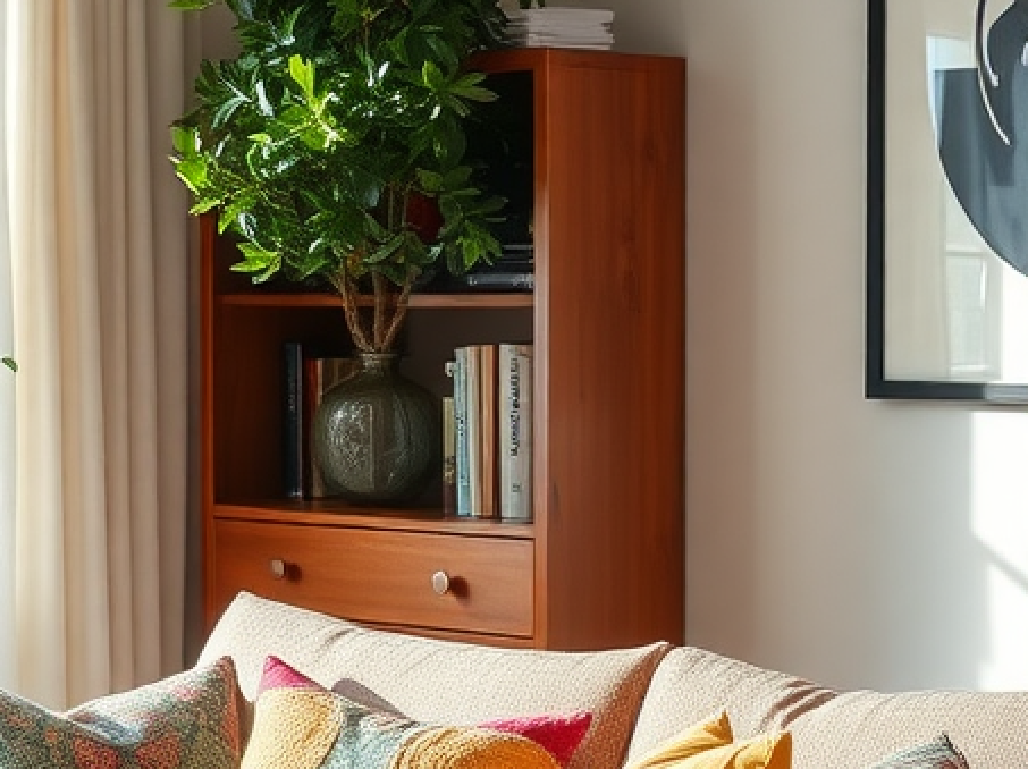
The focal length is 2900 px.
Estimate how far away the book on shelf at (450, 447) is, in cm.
503.5
